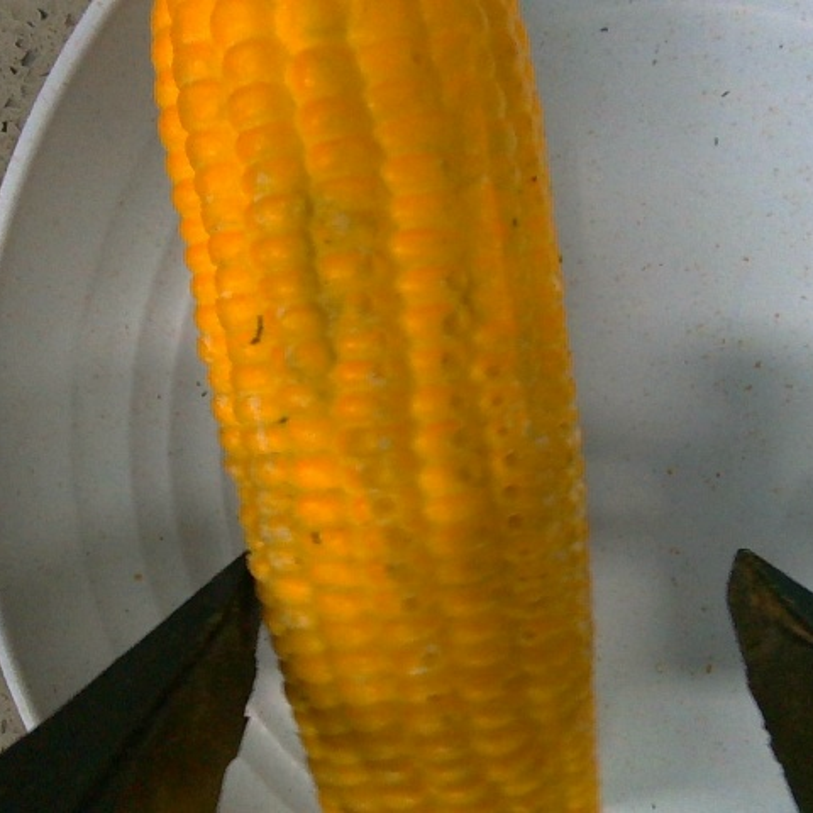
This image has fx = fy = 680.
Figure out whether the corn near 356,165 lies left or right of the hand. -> I'd say left.
